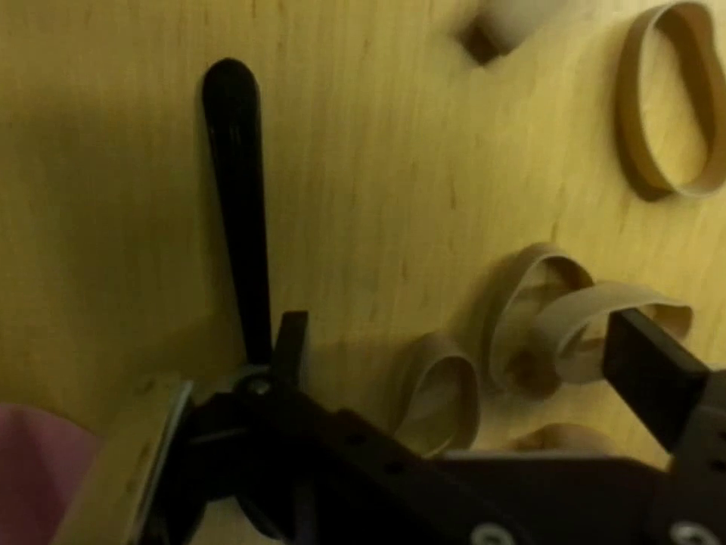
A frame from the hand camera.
Work out how far the point at (240,46) is from the camera's viewpoint. [inches]
6.2
Guess how far the black rod at (234,151) is from the lens. [inches]
6.4
Could you check if the point at (520,61) is closer to the camera than 10 inches? Reply YES or NO.
YES
Verify: the point at (563,462) has smaller depth from the camera than the point at (467,145). Reply YES or NO.
YES
How much distance separates the camera from the point at (298,165) (inches)?
6.6
Has the point at (622,178) got more than 20 inches of space between it and the camera? Reply YES or NO.
NO
